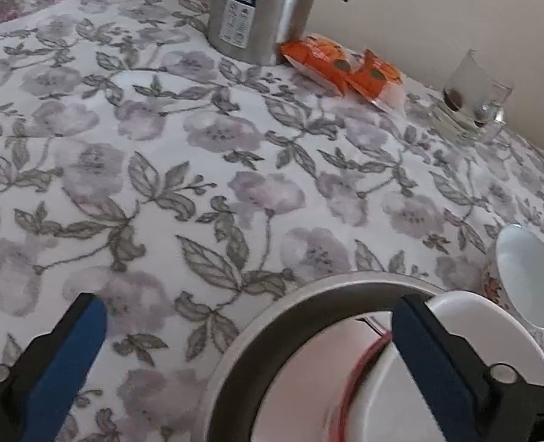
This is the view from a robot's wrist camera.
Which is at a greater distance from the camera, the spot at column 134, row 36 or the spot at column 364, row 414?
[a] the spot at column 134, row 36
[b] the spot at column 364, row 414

[a]

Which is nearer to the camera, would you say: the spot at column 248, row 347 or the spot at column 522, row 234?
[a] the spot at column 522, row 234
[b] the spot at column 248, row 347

[b]

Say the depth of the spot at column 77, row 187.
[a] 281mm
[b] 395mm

[a]

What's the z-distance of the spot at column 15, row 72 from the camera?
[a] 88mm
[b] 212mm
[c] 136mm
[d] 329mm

[d]

